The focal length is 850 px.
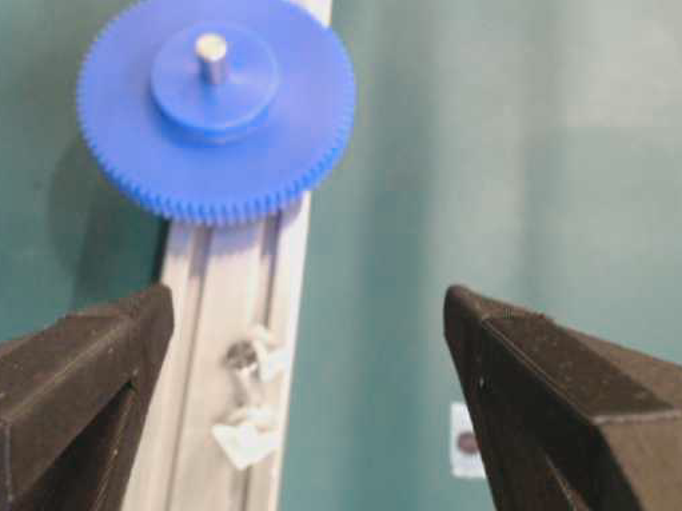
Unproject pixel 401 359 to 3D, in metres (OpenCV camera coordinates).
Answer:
(0.028, 0.048, 0.392)

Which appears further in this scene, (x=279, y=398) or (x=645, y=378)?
(x=279, y=398)

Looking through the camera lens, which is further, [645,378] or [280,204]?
[280,204]

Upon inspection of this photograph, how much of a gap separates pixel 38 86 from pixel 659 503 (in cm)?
43.5

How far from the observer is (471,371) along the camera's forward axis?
0.15 metres

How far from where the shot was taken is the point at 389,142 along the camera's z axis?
1.482 ft

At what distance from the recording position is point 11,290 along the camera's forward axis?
39.7 cm

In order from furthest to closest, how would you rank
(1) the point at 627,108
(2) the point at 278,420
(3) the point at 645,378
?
(1) the point at 627,108
(2) the point at 278,420
(3) the point at 645,378

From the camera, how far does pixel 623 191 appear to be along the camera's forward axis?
1.456ft

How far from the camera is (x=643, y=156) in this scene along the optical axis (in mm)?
455

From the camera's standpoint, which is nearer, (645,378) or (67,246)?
(645,378)

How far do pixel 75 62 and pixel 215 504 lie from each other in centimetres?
26.2

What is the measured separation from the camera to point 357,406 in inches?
15.05

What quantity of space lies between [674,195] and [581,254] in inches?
2.61

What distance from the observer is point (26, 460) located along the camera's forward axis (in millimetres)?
97

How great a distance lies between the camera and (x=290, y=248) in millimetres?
391

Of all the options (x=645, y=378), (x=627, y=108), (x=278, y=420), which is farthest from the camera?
(x=627, y=108)

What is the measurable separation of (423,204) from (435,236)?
2.0 cm

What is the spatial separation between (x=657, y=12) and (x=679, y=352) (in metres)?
0.21

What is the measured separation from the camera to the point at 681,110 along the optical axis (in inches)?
18.54

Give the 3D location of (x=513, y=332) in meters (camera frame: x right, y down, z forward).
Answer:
(0.026, 0.012, 0.131)

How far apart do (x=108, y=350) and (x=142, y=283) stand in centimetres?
28.3

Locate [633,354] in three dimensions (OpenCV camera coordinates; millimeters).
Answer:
(41, 14, 120)
